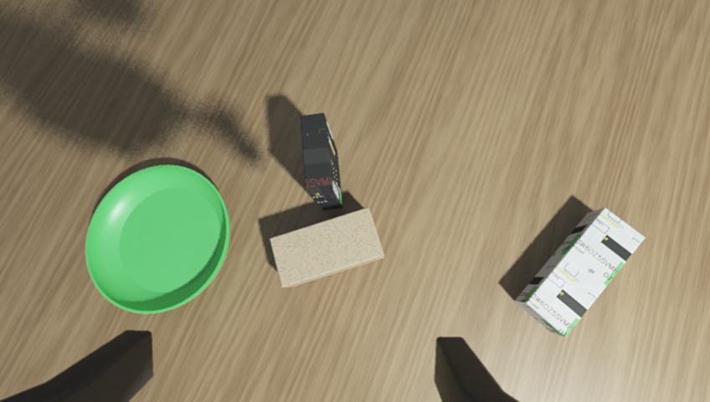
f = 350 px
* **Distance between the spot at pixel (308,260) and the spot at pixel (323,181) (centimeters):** 7.6 centimetres
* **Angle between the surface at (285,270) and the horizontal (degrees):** 0 degrees
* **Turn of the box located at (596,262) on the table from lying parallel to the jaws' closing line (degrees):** 48 degrees
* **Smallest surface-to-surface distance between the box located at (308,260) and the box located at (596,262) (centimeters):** 12.1 centimetres
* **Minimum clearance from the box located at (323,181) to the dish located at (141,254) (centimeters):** 8.7 centimetres
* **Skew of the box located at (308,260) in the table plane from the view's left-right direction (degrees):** 17 degrees
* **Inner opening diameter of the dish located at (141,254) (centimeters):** 13.6 centimetres
